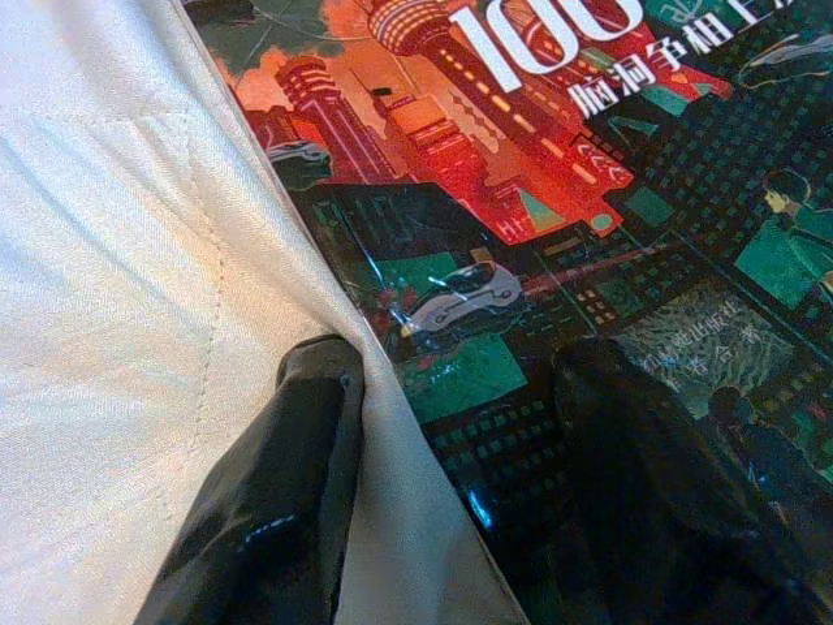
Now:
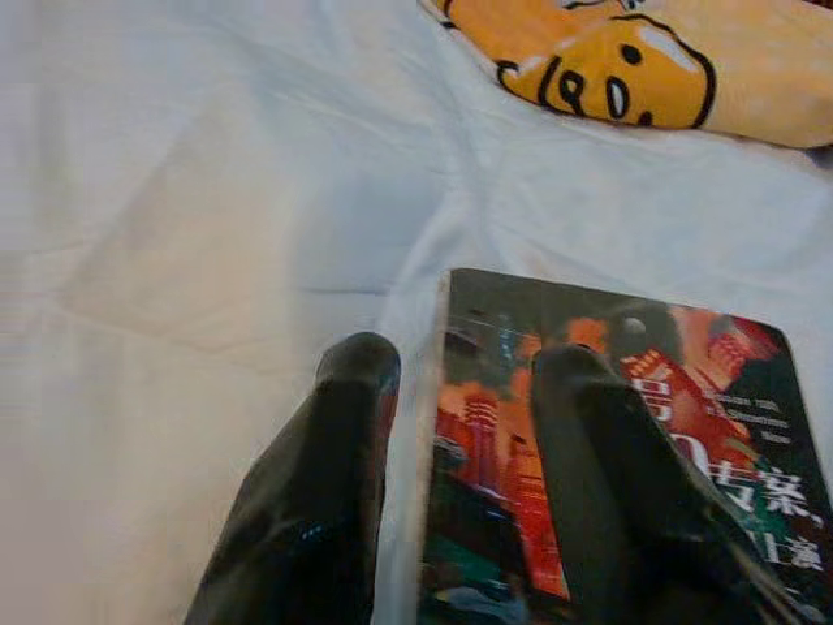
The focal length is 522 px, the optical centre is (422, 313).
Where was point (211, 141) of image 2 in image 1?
out of view
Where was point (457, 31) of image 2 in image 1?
out of view
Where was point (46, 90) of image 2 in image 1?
out of view
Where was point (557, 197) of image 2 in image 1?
out of view
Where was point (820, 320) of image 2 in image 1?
out of view
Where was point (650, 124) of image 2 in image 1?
out of view
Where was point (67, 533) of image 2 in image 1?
out of view
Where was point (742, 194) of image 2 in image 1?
out of view
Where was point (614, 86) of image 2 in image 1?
out of view
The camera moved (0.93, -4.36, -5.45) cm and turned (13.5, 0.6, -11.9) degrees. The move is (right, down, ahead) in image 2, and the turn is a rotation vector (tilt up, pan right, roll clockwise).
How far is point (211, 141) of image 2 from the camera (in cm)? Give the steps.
Same point in image 1: out of view, so can't triangulate
Estimated depth ≈ 23.9 cm
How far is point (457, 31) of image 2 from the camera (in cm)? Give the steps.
Same point in image 1: out of view, so can't triangulate
Estimated depth ≈ 33.1 cm
